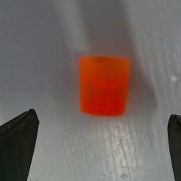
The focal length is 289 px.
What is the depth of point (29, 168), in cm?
13.9
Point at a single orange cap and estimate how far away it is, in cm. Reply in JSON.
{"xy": [104, 86], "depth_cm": 15.3}
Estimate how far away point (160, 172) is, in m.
0.18
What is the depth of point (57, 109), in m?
0.17
